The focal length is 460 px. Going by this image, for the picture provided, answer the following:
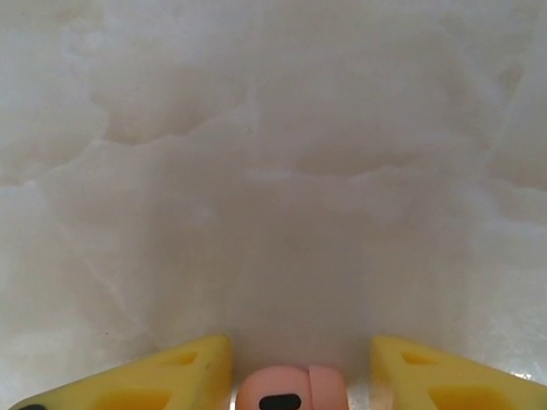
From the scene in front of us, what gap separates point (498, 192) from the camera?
8.5 centimetres

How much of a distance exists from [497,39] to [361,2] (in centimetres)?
2.6

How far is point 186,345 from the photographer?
87mm

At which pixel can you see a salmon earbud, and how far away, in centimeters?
(281, 408), 8.4 centimeters

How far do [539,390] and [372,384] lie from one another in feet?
0.106

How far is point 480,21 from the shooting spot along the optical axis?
7.9cm

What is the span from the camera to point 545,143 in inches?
3.25

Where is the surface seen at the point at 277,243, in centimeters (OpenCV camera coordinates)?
(0.1, 0.7, 9.1)

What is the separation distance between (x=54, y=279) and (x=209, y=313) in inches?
1.28

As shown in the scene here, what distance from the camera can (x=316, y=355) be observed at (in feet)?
0.311

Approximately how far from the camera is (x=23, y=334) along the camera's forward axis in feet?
0.327

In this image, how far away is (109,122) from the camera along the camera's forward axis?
3.50 inches

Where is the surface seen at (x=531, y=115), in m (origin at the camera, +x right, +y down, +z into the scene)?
(0.048, -0.017, 0.082)

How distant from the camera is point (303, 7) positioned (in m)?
0.082
